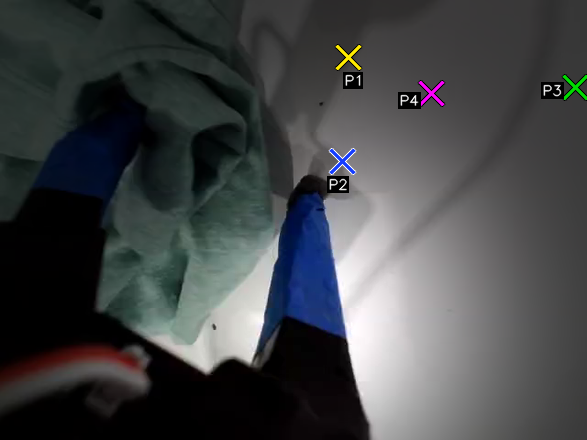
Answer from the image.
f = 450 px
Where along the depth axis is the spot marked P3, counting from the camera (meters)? 0.142
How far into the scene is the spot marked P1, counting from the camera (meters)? 0.153
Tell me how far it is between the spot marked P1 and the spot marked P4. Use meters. 0.031
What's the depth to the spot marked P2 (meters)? 0.170
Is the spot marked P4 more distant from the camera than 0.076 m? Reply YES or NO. YES
